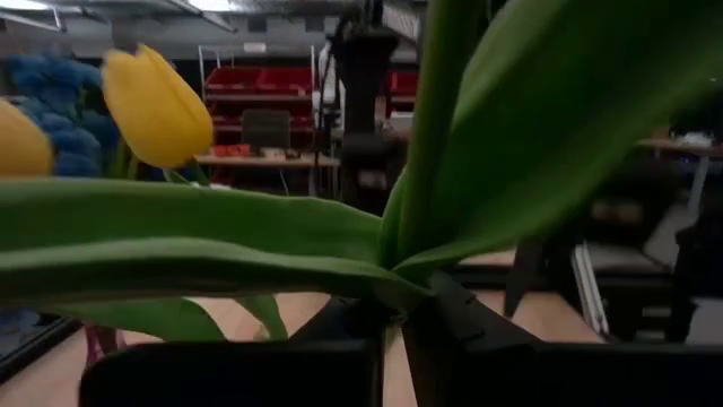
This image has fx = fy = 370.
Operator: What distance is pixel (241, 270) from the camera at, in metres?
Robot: It's 0.067 metres away.
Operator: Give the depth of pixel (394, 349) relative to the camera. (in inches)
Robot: 18.6 inches.
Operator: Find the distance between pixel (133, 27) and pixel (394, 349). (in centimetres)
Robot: Somewhere around 525.9 centimetres.
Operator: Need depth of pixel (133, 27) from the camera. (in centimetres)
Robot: About 429.8 centimetres from the camera.
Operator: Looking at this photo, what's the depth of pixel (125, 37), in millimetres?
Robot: Depth: 4309 millimetres.
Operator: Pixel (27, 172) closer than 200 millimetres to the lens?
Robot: Yes
